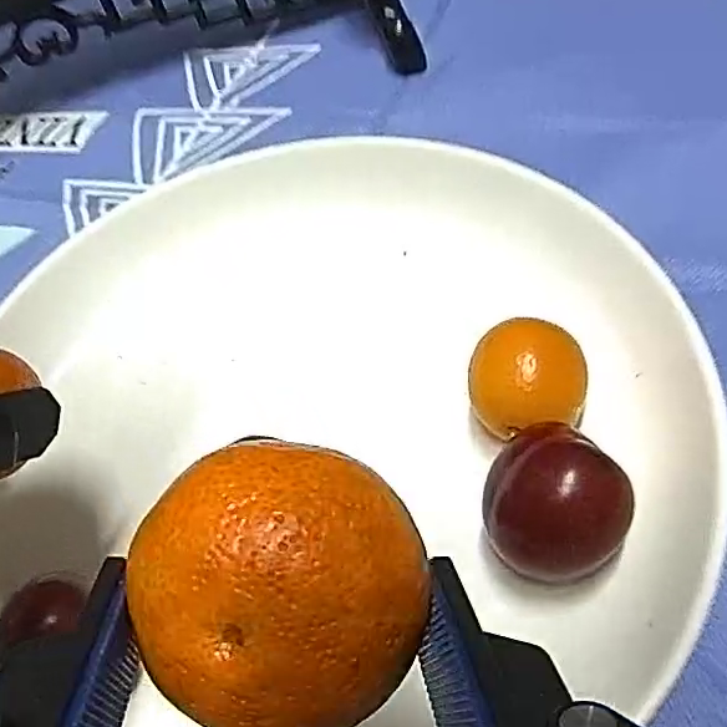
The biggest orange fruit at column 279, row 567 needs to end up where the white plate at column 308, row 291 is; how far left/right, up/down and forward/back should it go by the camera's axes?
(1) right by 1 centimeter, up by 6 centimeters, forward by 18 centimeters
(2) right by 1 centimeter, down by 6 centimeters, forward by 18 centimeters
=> (1)
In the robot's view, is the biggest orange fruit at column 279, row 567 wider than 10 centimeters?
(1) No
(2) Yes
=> (1)
